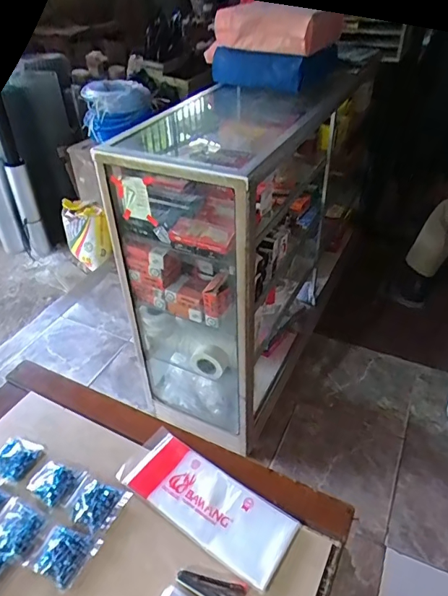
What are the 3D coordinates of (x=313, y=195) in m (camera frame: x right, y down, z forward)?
(0.337, -0.383, 1.666)

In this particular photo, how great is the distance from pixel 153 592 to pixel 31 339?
172.9cm

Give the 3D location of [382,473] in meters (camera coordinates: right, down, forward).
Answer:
(0.552, 0.612, 1.547)

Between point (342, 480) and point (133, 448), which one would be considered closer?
point (133, 448)

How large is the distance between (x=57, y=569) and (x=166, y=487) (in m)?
0.181

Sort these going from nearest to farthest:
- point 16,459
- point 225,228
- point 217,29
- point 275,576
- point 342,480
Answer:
point 275,576 → point 16,459 → point 225,228 → point 217,29 → point 342,480

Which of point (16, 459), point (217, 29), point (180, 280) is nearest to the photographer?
point (16, 459)

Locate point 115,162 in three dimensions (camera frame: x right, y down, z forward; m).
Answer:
(-0.247, -0.310, 1.017)

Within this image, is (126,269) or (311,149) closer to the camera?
(126,269)

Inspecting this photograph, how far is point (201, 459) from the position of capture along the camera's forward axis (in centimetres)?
73.0

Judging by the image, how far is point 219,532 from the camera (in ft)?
2.112

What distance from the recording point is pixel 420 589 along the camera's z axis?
51.34 inches

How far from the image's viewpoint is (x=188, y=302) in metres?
1.195

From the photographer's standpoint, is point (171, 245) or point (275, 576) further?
point (171, 245)

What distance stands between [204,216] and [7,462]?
2.338 ft

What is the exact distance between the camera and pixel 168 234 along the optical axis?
108.5cm

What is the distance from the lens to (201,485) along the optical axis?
0.695 meters

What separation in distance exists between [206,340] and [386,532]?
0.823 metres

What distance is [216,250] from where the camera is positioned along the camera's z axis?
102.4 cm

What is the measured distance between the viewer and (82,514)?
65.6 cm

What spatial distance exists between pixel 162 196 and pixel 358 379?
1.163 metres

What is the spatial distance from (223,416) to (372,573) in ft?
2.004

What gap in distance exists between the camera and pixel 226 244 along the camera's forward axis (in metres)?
1.022
